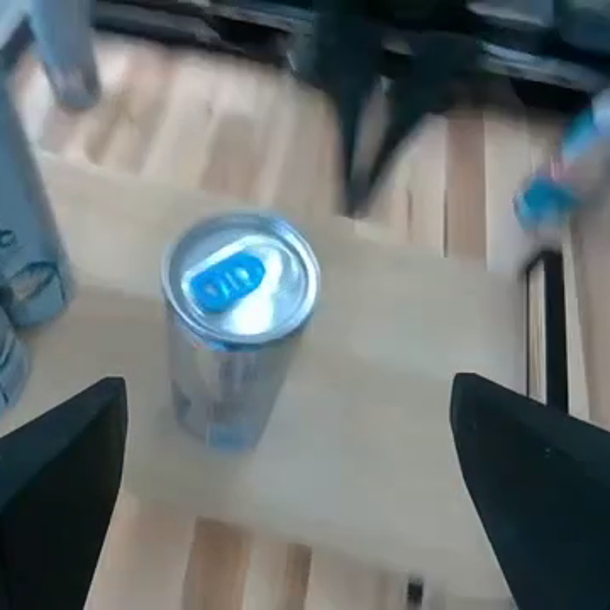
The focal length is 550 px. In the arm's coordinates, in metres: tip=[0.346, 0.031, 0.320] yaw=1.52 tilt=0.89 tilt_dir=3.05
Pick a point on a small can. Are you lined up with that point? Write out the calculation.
Small can: at (241, 265)
Spot straight below the gripper: (229, 574)
Gap right in the image: about -0.006 m, ignoring height (the point only appears right of the landing spot because of the viewpoint)
Gap up in the image: about 0.063 m
Image right, in the arm's axes = (cos(yaw), sin(yaw)) = (cos(1.52), sin(1.52)) = (0.051, 0.999)
Image up, in the arm's axes = (-sin(yaw), cos(yaw)) = (-0.999, 0.051)
Move = gap right * image right + gap up * image up = -0.006 * (0.051, 0.999) + 0.063 * (-0.999, 0.051) = (-0.063, -0.003) m
New position = tip + move = (0.346, 0.031) + (-0.063, -0.003) = (0.283, 0.028) m
Length of the move = sqrt((-0.063)^2 + (-0.003)^2) = 0.063 m
Lined up (within 0.02 m)? 0.063 >= 0.02, so no
